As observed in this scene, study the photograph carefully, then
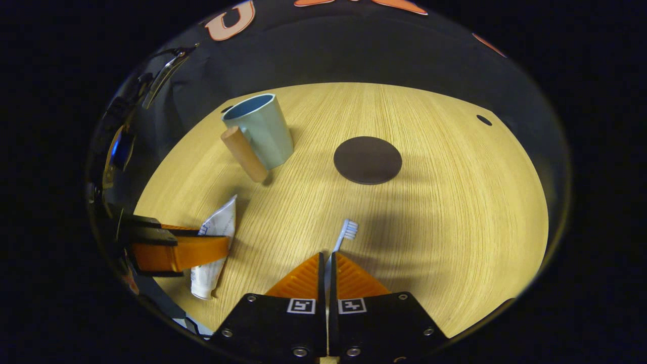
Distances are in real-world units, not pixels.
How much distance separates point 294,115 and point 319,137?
0.114 meters

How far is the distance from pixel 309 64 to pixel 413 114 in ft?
1.265

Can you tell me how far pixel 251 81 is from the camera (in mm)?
447

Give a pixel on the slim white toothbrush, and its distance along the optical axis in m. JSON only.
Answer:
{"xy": [345, 232], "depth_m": 0.147}

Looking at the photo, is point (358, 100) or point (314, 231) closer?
point (314, 231)

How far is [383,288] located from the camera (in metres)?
0.080

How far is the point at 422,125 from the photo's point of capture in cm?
23.3

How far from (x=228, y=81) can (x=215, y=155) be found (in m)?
0.448

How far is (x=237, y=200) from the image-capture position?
189 mm

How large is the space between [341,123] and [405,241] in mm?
225

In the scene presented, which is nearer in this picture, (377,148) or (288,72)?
(377,148)

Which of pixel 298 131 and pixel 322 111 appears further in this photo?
pixel 322 111

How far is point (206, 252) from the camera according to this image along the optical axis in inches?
4.25

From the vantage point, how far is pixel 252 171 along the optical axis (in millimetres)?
164

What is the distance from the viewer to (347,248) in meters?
0.139

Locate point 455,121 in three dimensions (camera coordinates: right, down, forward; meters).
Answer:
(0.277, -0.158, 0.237)

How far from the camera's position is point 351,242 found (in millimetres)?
142

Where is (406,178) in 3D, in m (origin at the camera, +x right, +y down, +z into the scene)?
(0.094, -0.011, 0.175)
